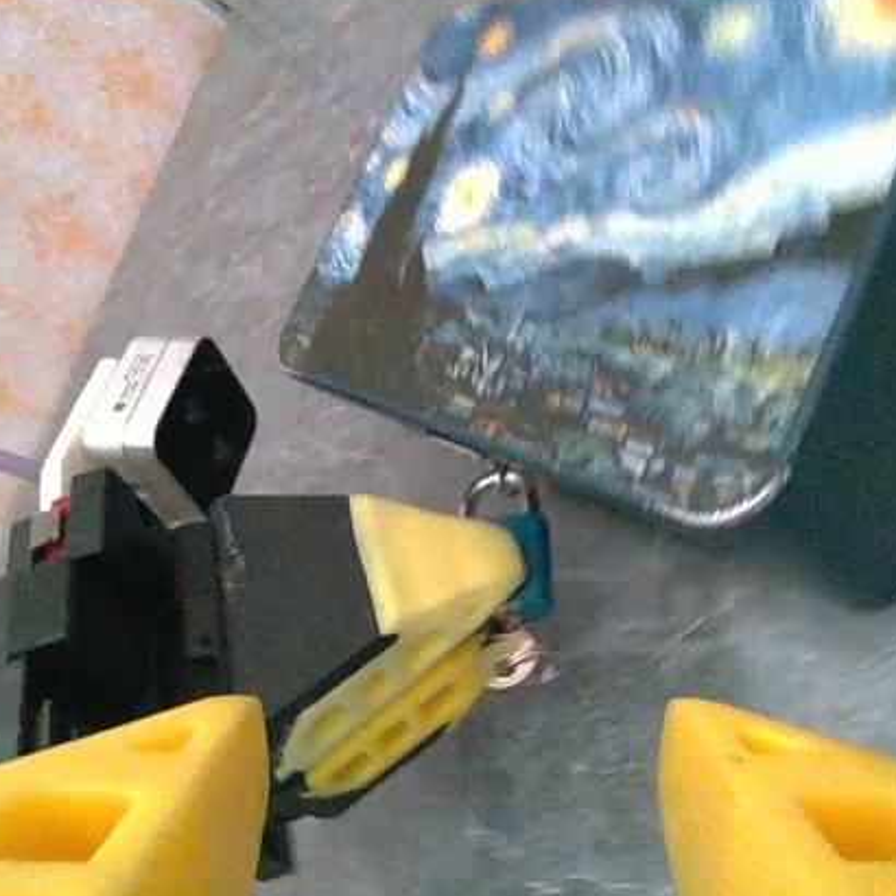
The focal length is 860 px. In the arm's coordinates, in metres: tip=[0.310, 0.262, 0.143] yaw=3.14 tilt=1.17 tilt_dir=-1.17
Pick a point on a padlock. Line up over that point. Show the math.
Padlock: at (536, 573)
Where the gripper would land: (885, 831)
Offset right in the image: about -0.049 m
Offset up in the image: about 0.055 m
Image right, in the arm's axes = (cos(yaw), sin(yaw)) = (cos(3.14), sin(3.14)) = (-1.000, 0.002)
Image up, in the arm's axes = (-sin(yaw), cos(yaw)) = (-0.002, -1.000)
Move = offset right * image right + offset up * image up = -0.049 * (-1.000, 0.002) + 0.055 * (-0.002, -1.000) = (0.049, -0.055) m
Goal = tip + move = (0.310, 0.262) + (0.049, -0.055) = (0.359, 0.207) m
Distance to move = sqrt(0.049^2 + (-0.055)^2) = 0.074 m
Lined up before the move (within 0.02 m)? 0.074 >= 0.02, so no
